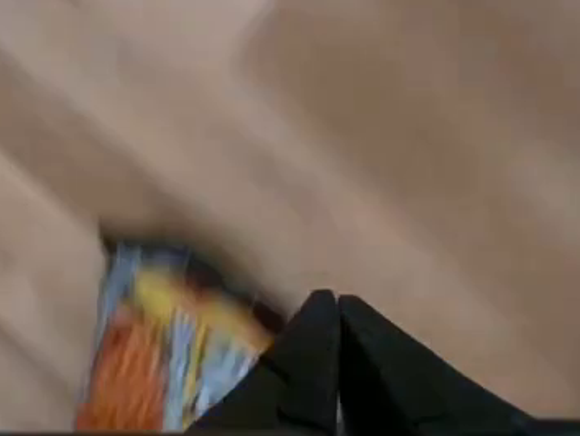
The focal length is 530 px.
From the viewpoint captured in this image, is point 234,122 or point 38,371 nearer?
point 234,122

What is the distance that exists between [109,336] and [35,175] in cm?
7.9

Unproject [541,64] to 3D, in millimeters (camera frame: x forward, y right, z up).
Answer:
(150, 70, 43)

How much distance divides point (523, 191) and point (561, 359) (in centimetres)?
6.2

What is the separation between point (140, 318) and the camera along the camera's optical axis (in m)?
0.192

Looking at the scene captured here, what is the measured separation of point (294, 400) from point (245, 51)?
0.136 meters

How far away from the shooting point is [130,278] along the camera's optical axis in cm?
19.3

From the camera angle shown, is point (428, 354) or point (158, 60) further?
point (158, 60)

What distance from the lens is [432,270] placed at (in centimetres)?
18.4

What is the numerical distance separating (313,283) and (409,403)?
0.138 metres

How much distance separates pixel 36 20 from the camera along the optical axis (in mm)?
196

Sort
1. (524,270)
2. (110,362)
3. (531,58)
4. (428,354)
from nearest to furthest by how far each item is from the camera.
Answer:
(428,354) < (531,58) < (524,270) < (110,362)

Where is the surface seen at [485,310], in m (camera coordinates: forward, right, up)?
(0.183, 0.067, -0.032)

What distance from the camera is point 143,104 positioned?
0.195 metres

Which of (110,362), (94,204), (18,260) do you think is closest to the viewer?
(110,362)

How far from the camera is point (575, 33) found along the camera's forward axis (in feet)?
0.474

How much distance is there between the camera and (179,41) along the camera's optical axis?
0.182 m

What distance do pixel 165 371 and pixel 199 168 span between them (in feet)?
0.249

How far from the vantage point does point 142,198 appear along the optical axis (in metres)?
0.212

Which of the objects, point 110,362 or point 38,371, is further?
point 38,371

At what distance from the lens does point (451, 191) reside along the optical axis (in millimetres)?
171

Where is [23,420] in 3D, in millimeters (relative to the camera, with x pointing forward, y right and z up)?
(297, -151, -115)
